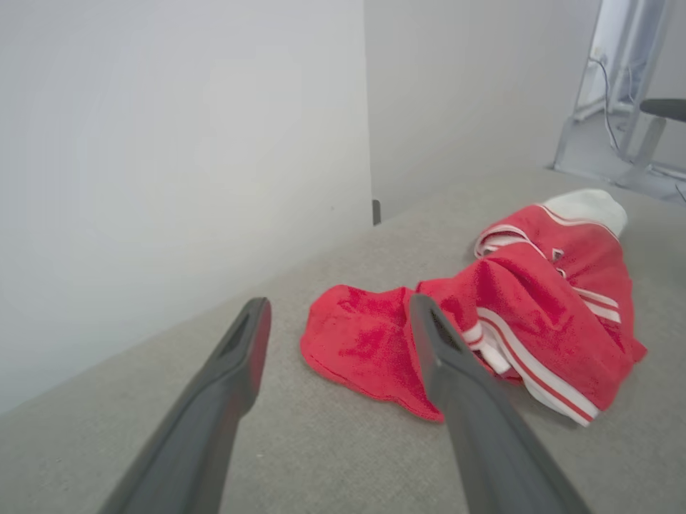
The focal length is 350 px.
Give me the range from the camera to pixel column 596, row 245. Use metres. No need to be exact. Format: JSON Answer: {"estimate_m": 0.36}
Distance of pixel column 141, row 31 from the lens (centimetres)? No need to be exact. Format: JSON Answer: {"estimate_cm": 37}
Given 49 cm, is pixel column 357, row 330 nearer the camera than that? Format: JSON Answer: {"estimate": true}
